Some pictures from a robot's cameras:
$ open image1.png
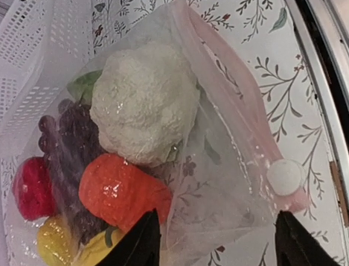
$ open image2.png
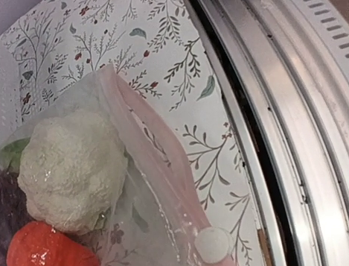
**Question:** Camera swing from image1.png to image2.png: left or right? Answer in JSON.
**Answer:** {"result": "right"}

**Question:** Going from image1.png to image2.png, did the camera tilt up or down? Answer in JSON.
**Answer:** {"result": "up"}

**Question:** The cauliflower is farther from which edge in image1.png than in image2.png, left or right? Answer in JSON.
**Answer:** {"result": "left"}

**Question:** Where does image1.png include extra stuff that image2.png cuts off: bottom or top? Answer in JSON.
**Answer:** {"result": "bottom"}

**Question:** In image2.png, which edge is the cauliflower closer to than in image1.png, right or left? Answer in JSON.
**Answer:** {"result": "left"}

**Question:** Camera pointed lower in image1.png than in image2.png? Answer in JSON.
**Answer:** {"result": "yes"}

